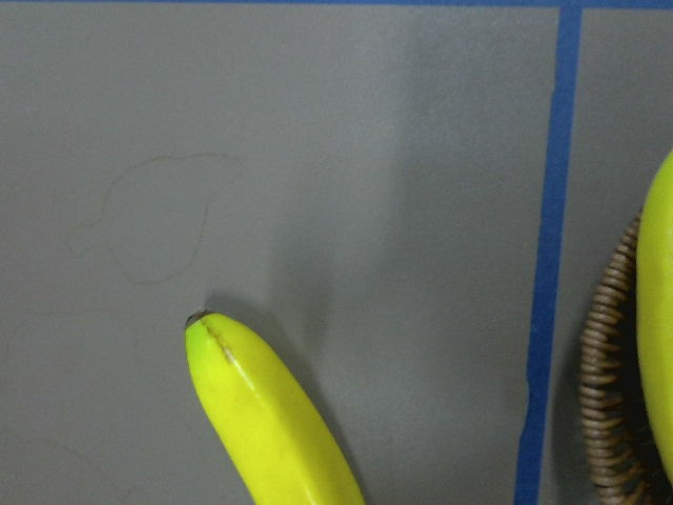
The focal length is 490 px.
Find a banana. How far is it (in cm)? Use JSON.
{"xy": [284, 451], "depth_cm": 19.8}
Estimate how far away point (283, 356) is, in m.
0.241
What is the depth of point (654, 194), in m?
0.158
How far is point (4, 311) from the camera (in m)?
0.273
